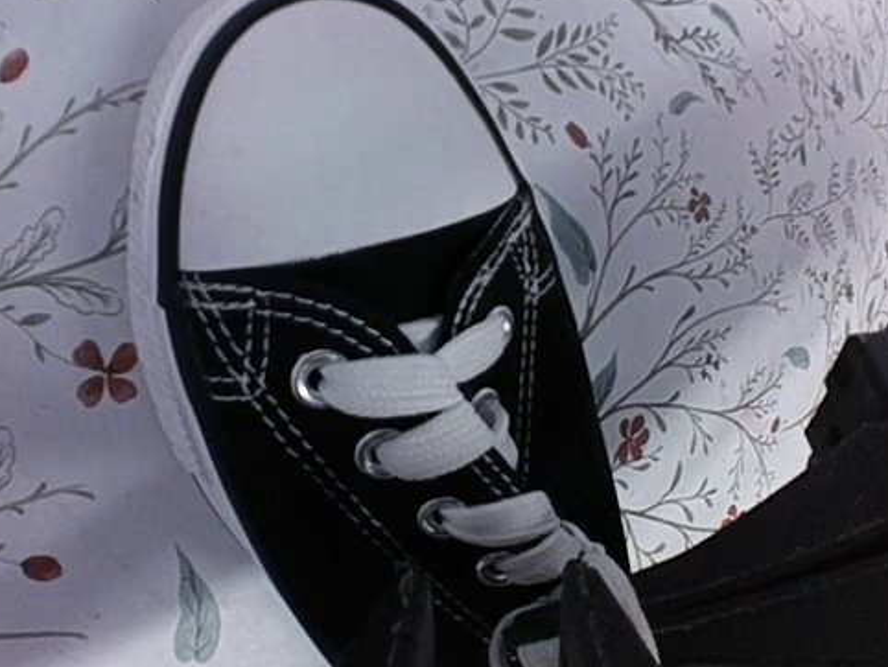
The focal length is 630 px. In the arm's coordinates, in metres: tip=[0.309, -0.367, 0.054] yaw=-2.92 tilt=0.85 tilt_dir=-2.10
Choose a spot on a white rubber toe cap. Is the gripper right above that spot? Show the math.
White rubber toe cap: at (325, 120)
Where the gripper would land: (451, 570)
Offset right in the image ≈ -0.027 m
Offset up in the image ≈ 0.076 m
Image right, in the arm's axes = (cos(yaw), sin(yaw)) = (cos(-2.92), sin(-2.92)) = (-0.976, -0.220)
Image up, in the arm's axes = (-sin(yaw), cos(yaw)) = (0.220, -0.976)
Move = offset right × image right + offset up × image up = -0.027 × (-0.976, -0.220) + 0.076 × (0.220, -0.976) = (0.043, -0.068) m
Target = tip + move = (0.309, -0.367) + (0.043, -0.068) = (0.352, -0.435) m
Length of the move = √(0.043² + (-0.068)²) = 0.080 m
Lined up (within 0.02 m)? 0.080 ≥ 0.02, so no
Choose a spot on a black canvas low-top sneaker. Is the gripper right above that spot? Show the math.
Black canvas low-top sneaker: at (292, 325)
Where the gripper would land: (451, 570)
Offset right in the image ≈ -0.030 m
Offset up in the image ≈ 0.044 m
Image right, in the arm's axes = (cos(yaw), sin(yaw)) = (cos(-2.92), sin(-2.92)) = (-0.976, -0.220)
Image up, in the arm's axes = (-sin(yaw), cos(yaw)) = (0.220, -0.976)
Move = offset right × image right + offset up × image up = -0.030 × (-0.976, -0.220) + 0.044 × (0.220, -0.976) = (0.039, -0.036) m
Target = tip + move = (0.309, -0.367) + (0.039, -0.036) = (0.348, -0.403) m
Length of the move = √(0.039² + (-0.036)²) = 0.053 m
Lined up (within 0.02 m)? 0.053 ≥ 0.02, so no
